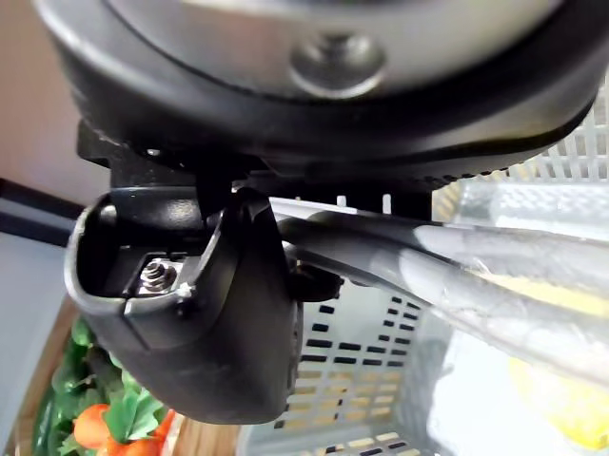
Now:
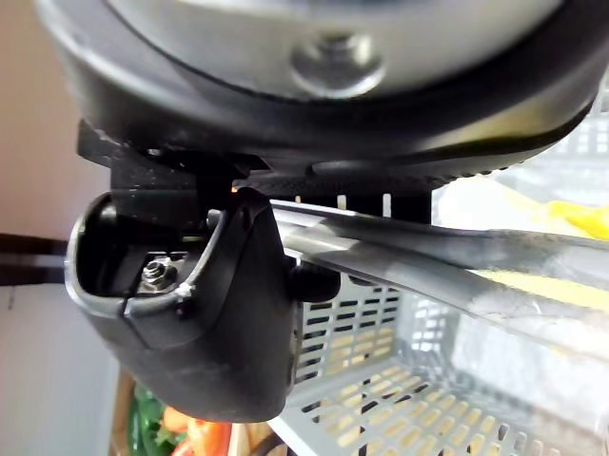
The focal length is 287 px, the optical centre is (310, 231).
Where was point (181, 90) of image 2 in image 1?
moved
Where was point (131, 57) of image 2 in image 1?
moved
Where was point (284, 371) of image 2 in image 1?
on the gripper
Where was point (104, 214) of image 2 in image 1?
on the gripper
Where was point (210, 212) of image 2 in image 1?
moved
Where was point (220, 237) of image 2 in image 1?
on the gripper
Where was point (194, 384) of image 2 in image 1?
on the gripper
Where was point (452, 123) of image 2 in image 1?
on the gripper
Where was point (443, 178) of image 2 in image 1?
on the gripper
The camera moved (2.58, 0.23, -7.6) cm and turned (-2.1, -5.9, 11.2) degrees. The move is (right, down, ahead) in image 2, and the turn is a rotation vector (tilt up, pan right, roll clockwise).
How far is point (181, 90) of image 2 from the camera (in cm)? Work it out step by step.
Same point in image 1: it moved, so can't triangulate
Estimated depth ≈ 4.4 cm
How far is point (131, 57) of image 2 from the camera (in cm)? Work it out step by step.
Same point in image 1: it moved, so can't triangulate
Estimated depth ≈ 4.1 cm
